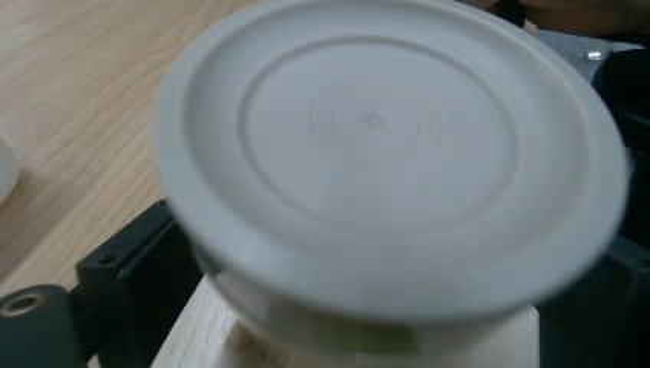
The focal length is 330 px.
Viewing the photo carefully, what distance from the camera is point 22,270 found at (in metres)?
0.129

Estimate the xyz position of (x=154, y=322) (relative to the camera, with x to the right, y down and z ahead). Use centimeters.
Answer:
(-3.7, 3.0, 7.2)

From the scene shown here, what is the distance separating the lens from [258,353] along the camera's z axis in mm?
115

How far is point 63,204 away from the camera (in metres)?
0.147

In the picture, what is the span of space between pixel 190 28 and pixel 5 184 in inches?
5.95

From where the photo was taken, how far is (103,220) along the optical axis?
14.3 cm

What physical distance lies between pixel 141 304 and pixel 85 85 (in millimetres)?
182

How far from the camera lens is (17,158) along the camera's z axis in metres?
0.160

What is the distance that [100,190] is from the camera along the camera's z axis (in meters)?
0.152

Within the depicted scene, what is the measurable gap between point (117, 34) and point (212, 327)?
211 mm

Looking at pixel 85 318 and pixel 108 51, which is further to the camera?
pixel 108 51

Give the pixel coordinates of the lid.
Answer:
(384, 144)

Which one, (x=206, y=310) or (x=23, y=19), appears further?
(x=23, y=19)

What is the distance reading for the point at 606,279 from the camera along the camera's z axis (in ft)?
0.206

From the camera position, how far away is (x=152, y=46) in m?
0.217

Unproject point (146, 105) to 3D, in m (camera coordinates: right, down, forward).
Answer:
(-0.100, -0.045, 0.186)

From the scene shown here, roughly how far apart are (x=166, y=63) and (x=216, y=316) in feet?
0.535

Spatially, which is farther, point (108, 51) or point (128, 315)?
point (108, 51)
